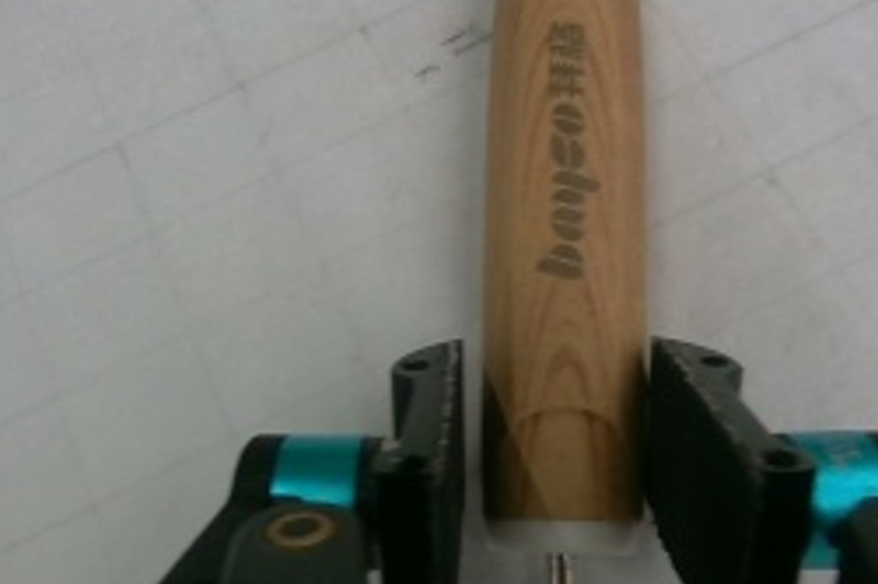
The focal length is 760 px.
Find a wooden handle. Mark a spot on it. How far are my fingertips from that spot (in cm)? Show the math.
Where the fingertips would meet: at (537, 434), depth ~ 11.2 cm
Wooden handle: at (564, 208), depth ~ 8.9 cm
Ahead = object depth - fingertip depth = 8.9 - 11.2 = -2.3 cm
Right of the fingertips ~ 0.1 cm
Down from the fingertips ~ -2.8 cm
Straight-line distance = sqrt(ahead**2 + right**2 + down**2) = sqrt((-2.3)**2 + 0.1**2 + (-2.8)**2) = 3.6 cm
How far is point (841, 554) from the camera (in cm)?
6.4
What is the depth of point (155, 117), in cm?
13.0
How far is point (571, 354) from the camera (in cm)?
8.4
